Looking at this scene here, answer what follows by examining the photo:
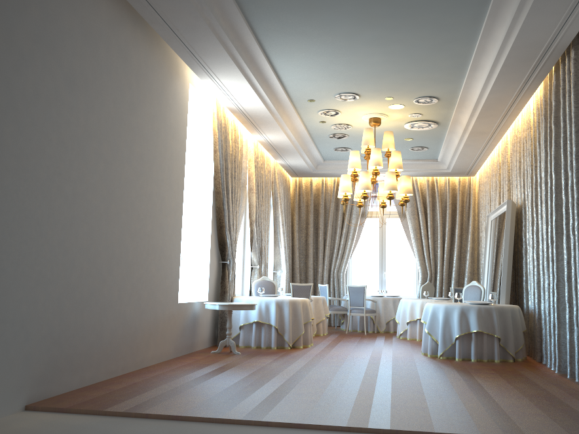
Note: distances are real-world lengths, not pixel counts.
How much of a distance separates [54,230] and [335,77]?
5260mm

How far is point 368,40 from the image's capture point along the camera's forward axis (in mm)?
7673

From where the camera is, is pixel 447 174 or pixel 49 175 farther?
pixel 447 174

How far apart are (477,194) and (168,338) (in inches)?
402

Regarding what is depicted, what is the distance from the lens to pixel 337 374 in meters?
7.12

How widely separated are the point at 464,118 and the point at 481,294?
3.27 meters

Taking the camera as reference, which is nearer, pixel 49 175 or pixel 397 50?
pixel 49 175

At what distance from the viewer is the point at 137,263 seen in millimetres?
7068

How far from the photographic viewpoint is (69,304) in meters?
5.60

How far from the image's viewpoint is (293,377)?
679 centimetres

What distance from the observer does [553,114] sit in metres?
7.97

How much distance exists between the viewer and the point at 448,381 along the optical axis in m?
6.77

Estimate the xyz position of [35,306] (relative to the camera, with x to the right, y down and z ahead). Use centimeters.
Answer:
(-220, 78, 508)

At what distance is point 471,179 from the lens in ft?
50.7

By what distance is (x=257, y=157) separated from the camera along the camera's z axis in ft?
41.2

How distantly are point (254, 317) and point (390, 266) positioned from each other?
523 inches

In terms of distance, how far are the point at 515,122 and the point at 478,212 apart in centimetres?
506

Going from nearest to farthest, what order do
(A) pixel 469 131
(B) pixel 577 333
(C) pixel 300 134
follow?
(B) pixel 577 333
(A) pixel 469 131
(C) pixel 300 134

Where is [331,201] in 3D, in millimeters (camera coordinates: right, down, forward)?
(1166, -416, 15999)

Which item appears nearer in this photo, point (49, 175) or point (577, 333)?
point (49, 175)

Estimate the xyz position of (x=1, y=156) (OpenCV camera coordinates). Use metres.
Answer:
(-2.27, -0.48, 4.61)

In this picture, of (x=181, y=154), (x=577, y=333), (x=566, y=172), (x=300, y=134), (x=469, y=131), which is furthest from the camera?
(x=300, y=134)

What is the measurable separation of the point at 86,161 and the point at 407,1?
13.0 ft
